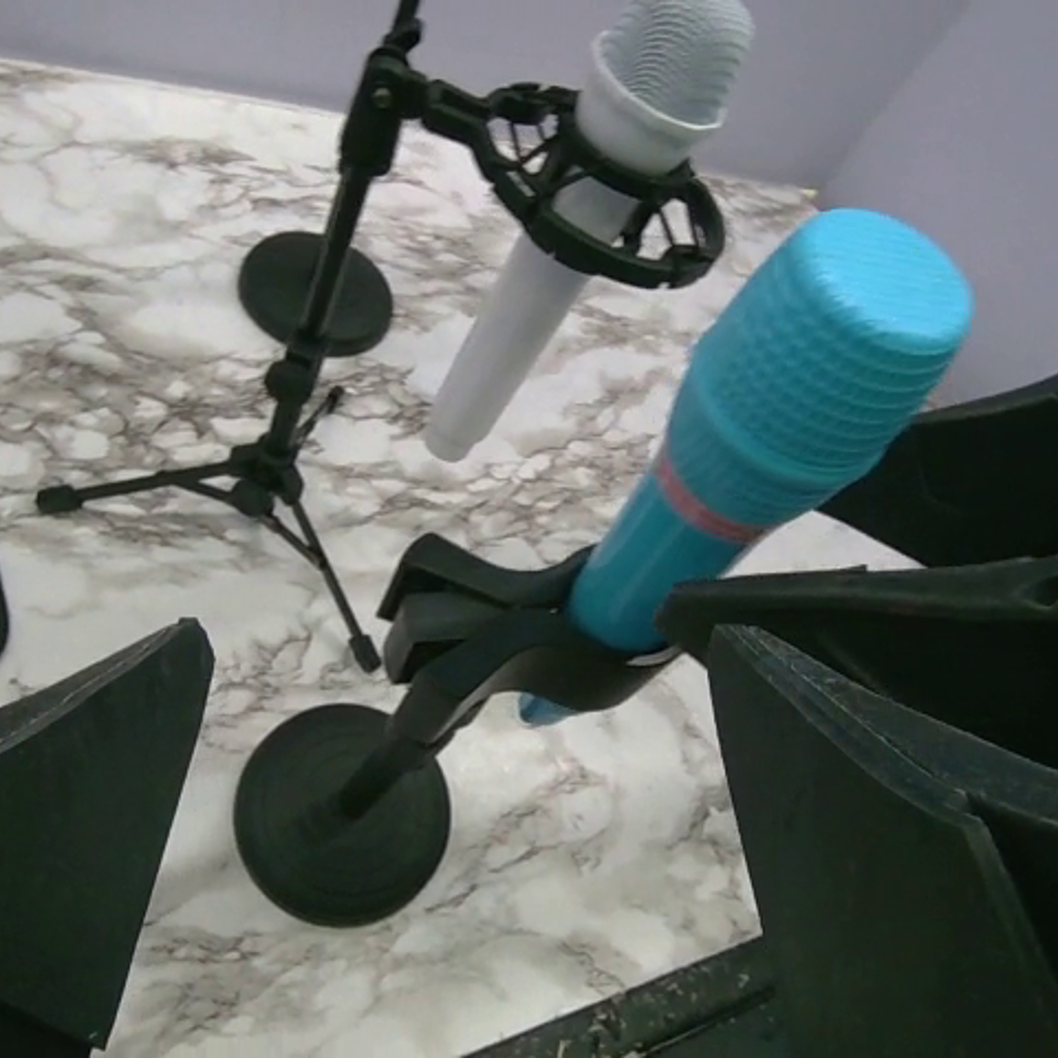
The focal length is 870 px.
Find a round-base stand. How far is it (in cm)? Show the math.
Pixel: (327, 869)
Endpoints: (263, 741), (416, 894)
Span in the image = √((416 - 263)² + (894 - 741)²) = 216 px
Real span ≈ 10.8 cm
Distance = focal length × real span / span in the image = 870 × 10.8 / 216 = 43.5 cm
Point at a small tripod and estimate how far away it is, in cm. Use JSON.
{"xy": [263, 468], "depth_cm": 45.1}
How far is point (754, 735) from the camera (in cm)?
12.5
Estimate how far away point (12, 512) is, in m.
0.453
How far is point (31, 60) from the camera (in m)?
0.639
